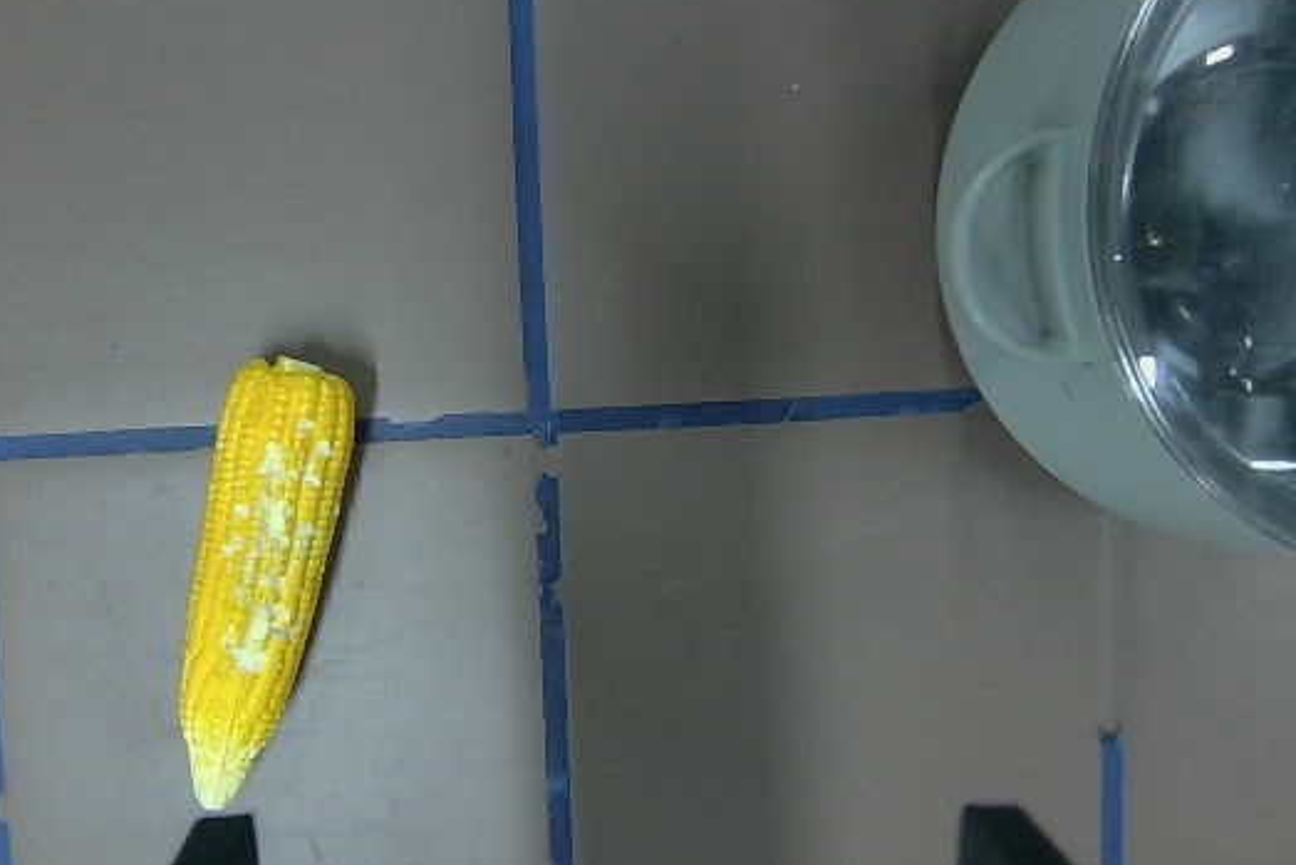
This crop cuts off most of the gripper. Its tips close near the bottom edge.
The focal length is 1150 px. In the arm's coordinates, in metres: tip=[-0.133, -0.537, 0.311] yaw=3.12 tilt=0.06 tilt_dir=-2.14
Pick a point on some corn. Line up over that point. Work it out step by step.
Corn: pixel (286, 434)
Where the gripper would land: (521, 517)
Gap right in the image ≈ -0.089 m
Gap up in the image ≈ 0.040 m
Image right, in the arm's axes = (cos(yaw), sin(yaw)) = (cos(3.12), sin(3.12)) = (-1.000, 0.022)
Image up, in the arm's axes = (-sin(yaw), cos(yaw)) = (-0.022, -1.000)
Move = gap right × image right + gap up × image up = -0.089 × (-1.000, 0.022) + 0.040 × (-0.022, -1.000) = (0.088, -0.042) m
Target = tip + move = (-0.133, -0.537) + (0.088, -0.042) = (-0.045, -0.579) m
Length of the move = √(0.088² + (-0.042)²) = 0.098 m
Lined up already (within 0.02 m)? 0.098 ≥ 0.02, so no
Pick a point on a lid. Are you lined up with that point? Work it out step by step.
Lid: pixel (1193, 159)
Where the gripper would land: (521, 517)
Gap right in the image ≈ 0.251 m
Gap up in the image ≈ 0.136 m
Image right, in the arm's axes = (cos(yaw), sin(yaw)) = (cos(3.12), sin(3.12)) = (-1.000, 0.022)
Image up, in the arm's axes = (-sin(yaw), cos(yaw)) = (-0.022, -1.000)
Move = gap right × image right + gap up × image up = 0.251 × (-1.000, 0.022) + 0.136 × (-0.022, -1.000) = (-0.254, -0.130) m
Target = tip + move = (-0.133, -0.537) + (-0.254, -0.130) = (-0.387, -0.667) m
Length of the move = √((-0.254)² + (-0.130)²) = 0.285 m
Lined up (within 0.02 m)? 0.285 ≥ 0.02, so no
